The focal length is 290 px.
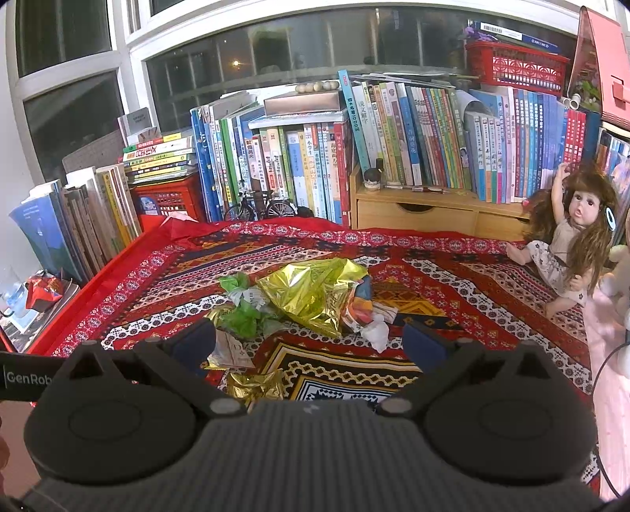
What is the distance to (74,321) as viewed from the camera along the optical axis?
42.3cm

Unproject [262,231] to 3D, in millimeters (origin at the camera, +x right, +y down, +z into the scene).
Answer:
(-113, -46, 657)

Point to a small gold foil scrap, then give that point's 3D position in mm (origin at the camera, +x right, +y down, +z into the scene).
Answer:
(256, 386), at (-66, 158, 314)

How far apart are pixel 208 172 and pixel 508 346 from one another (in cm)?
68.4

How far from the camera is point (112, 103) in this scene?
72.5cm

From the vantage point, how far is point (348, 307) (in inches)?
14.96

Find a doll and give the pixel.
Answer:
(571, 240)

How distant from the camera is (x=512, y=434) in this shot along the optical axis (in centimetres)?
3.9

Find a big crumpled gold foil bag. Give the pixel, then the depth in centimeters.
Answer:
(315, 292), 41.4 centimeters

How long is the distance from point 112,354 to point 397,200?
55.3 centimetres

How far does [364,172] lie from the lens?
0.582 metres

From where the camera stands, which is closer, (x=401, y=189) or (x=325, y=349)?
(x=325, y=349)

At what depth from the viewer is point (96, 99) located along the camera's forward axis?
26.03 inches

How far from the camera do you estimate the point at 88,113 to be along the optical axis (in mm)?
649

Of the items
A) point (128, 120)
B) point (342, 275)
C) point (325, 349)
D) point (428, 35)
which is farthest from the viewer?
point (128, 120)

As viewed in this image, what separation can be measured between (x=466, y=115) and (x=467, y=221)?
0.212m

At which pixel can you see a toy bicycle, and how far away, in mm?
[260,207], 679 mm

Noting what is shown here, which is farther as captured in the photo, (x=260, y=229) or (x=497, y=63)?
(x=260, y=229)

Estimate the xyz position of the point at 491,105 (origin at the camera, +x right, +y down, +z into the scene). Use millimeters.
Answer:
(334, -271, 422)

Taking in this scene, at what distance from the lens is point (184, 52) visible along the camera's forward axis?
0.757 m

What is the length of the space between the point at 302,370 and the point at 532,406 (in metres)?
0.344
